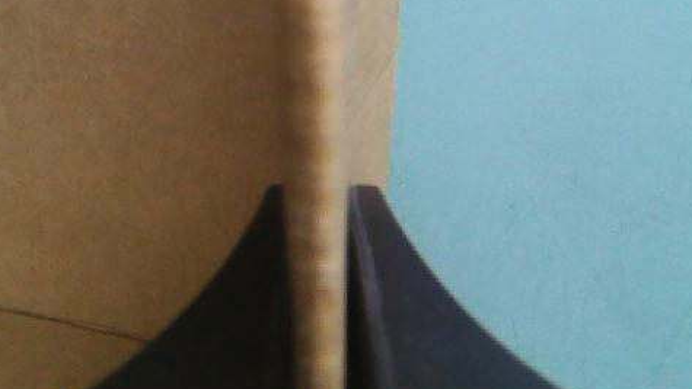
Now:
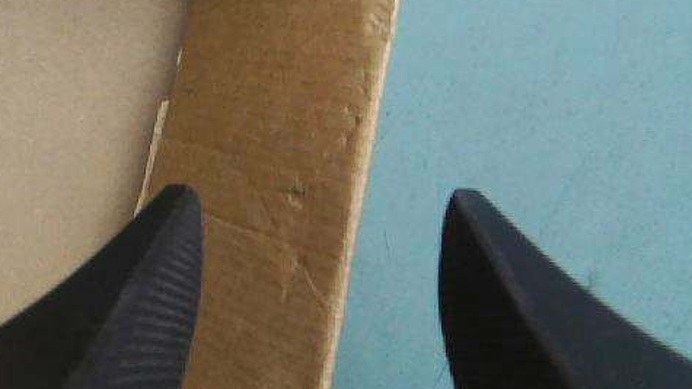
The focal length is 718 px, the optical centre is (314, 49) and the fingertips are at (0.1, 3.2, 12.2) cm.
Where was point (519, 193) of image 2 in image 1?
[647, 292]
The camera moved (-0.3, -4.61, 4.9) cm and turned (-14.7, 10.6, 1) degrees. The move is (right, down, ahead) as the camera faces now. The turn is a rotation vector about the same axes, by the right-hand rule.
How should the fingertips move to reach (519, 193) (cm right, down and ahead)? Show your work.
Match in image 1: (647, 292)
Lens distortion: small
Corrected for the turn = (647, 292) rotated by (14.7, -10.6, -1) degrees = (487, 86)
Parallax in y = 86 − 193 = -107 px
Pixels from centre = 86 − 49 = 37 px
Depth = (focal length × move down − pixels from centre × move ahead) ÷ parallax = (718 × (-4.61) − 37 × 4.9) ÷ (-107) = (-3309.98 − 181.3) ÷ (-107) = -3491.28 ÷ (-107) = 32.6 cm
Right of the camera = (x − centre x) × depth ÷ focal length = (519 − 314) × 32.6 ÷ 718 = 9.3 cm
Down from the camera = (y − centre y) × depth ÷ focal length = (193 − 49) × 32.6 ÷ 718 = 6.5 cm
From the fingertips = (right, down, depth) − fingertips = (9.3, 6.5, 32.6) − (0.1, 3.2, 12.2) = (9.2, 3.3, 20.4) cm
Is that point where the fingertips would close? no
